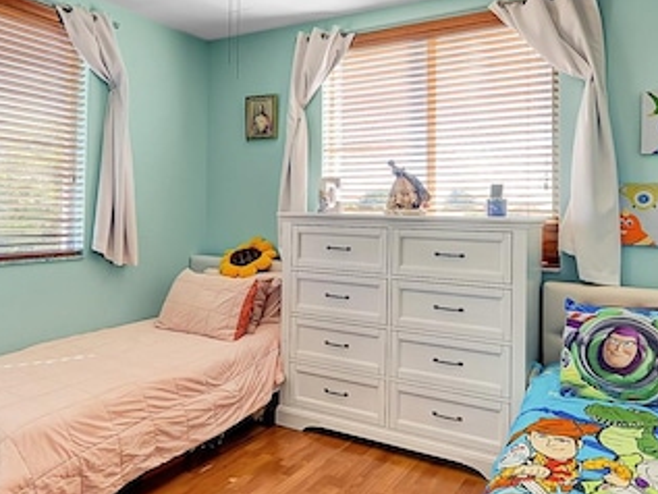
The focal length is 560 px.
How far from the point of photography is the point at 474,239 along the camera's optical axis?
2785 millimetres

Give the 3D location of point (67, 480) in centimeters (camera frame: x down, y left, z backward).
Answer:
(85, 97, -213)

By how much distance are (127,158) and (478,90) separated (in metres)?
2.15

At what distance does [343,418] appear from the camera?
3.19 meters

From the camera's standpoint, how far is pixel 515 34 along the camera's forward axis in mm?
3065

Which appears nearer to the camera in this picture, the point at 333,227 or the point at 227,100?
the point at 333,227

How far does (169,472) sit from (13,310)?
46.8 inches

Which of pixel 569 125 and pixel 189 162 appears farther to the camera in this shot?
pixel 189 162

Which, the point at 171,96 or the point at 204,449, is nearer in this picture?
the point at 204,449

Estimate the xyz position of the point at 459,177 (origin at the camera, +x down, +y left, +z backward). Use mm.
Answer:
(-419, -769, -3310)

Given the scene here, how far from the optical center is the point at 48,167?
10.4ft

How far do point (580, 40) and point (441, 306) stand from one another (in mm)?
1506

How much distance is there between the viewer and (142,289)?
12.3 feet

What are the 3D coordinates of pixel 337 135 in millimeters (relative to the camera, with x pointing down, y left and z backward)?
(-747, -54, -3699)

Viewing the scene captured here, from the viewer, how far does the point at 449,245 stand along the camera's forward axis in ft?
9.36

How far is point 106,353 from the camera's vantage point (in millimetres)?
2896

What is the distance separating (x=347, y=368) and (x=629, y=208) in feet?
5.49

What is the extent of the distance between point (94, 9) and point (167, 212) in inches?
53.9

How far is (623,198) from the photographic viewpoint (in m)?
2.84

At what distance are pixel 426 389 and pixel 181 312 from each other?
148cm

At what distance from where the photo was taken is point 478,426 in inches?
111
